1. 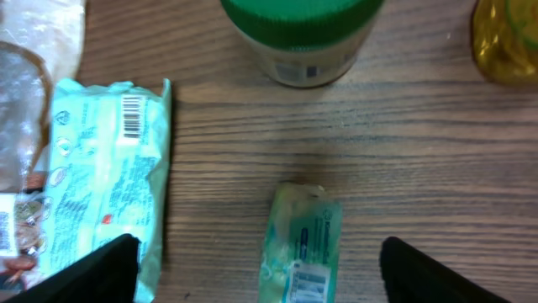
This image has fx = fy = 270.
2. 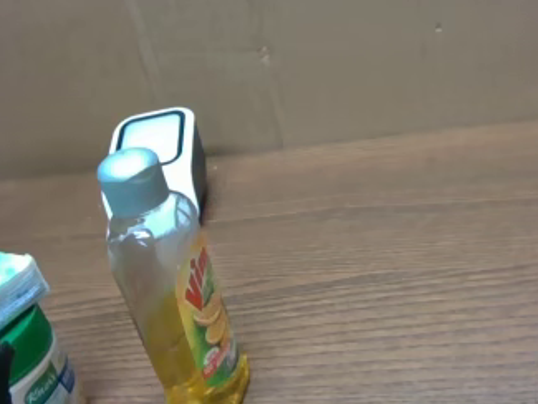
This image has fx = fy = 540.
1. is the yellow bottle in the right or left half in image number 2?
left
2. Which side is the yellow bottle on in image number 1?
right
